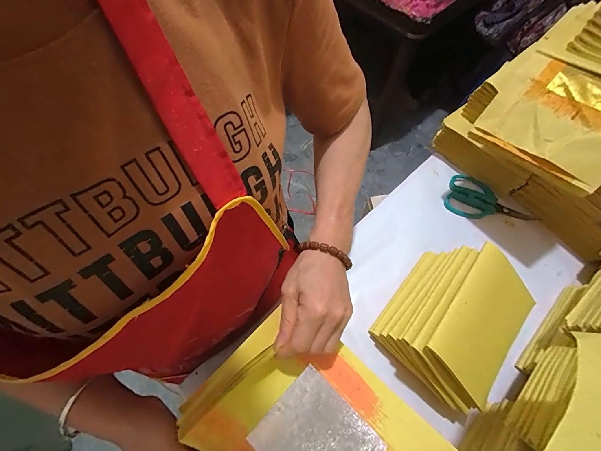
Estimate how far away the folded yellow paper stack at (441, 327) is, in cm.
37.2
